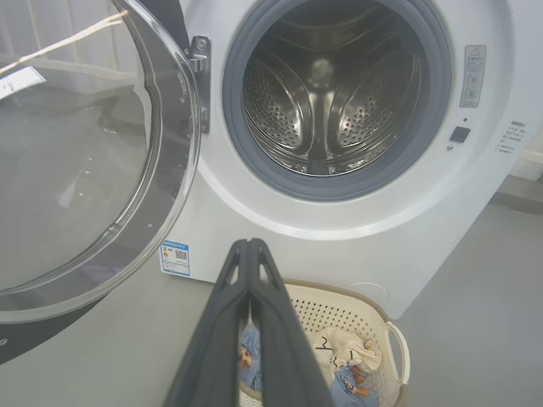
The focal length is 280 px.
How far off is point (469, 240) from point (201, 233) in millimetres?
901

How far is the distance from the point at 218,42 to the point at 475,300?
0.852m

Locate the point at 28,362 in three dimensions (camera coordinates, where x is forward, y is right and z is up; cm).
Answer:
(45.0, -41.7, -27.4)

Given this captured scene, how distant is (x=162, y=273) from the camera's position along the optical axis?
0.648m

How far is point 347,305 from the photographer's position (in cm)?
55.1

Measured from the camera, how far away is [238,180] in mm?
481

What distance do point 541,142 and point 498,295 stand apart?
778 mm

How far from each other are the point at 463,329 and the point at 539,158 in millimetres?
957

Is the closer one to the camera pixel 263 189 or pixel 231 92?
pixel 231 92

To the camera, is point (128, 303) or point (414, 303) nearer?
point (128, 303)

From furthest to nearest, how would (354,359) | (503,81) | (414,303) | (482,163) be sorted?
(414,303), (354,359), (482,163), (503,81)

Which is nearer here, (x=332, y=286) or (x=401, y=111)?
(x=401, y=111)

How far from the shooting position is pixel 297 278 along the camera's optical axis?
1.922ft

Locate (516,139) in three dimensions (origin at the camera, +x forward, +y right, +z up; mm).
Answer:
(388, 336, 88)

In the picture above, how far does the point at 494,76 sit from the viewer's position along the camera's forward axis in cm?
35.6

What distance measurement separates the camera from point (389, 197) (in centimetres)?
47.7

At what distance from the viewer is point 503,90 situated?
0.361 metres

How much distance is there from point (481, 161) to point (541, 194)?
1164 millimetres

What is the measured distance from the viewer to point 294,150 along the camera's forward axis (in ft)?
1.590

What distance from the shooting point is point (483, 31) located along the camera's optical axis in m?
0.330

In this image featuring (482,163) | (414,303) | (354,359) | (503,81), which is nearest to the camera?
(503,81)

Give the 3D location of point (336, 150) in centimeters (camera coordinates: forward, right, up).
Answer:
(48.5, 11.2, 9.0)

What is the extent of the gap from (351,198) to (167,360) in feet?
1.436
